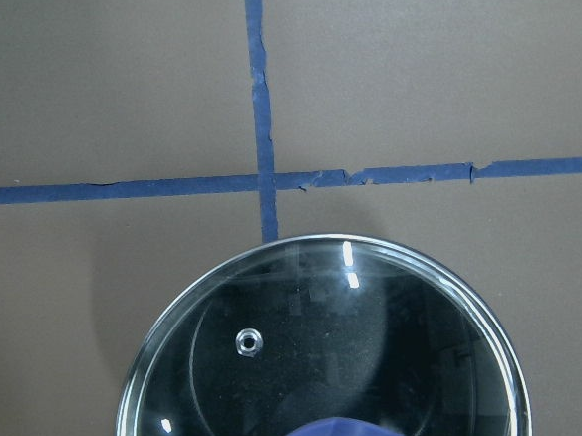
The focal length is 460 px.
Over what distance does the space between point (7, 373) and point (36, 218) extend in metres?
0.095

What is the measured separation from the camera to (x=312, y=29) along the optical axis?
0.279 meters

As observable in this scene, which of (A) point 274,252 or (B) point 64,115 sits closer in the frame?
(A) point 274,252

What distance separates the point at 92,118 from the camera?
0.274 m

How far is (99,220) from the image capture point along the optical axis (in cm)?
27.6

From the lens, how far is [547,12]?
285mm

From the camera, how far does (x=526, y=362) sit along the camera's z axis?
11.34 inches

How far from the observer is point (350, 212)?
28.2 centimetres

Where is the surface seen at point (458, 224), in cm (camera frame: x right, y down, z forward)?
(10.3, 0.4, 28.5)

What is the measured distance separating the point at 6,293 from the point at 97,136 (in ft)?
0.353

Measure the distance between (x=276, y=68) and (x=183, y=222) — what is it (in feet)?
0.353

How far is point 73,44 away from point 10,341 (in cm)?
18.0

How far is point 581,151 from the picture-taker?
0.942 ft

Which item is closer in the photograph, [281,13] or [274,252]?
[274,252]

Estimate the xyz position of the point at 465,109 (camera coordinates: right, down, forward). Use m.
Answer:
(0.107, -0.066, 0.284)

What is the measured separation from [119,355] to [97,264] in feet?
0.186

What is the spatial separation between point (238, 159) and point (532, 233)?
0.187 m

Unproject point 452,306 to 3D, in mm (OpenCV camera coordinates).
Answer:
(83, 45, 235)

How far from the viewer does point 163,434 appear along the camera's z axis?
0.234 meters

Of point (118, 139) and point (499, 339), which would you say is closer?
point (499, 339)

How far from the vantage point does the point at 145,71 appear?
0.275 meters
